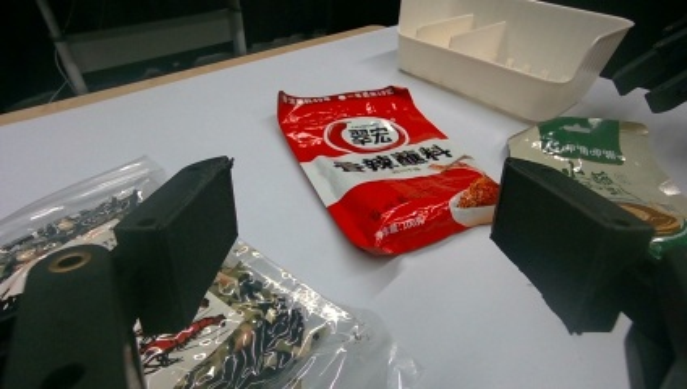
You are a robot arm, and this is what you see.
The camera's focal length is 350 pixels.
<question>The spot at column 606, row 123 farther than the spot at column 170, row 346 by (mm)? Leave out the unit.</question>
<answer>168</answer>
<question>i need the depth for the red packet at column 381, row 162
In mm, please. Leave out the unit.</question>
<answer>303</answer>
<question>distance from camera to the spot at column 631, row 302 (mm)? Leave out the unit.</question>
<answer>68</answer>
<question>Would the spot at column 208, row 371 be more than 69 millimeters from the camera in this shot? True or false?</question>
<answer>true</answer>
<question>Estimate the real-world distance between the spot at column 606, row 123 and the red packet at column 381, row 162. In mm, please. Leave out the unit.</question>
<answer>226</answer>
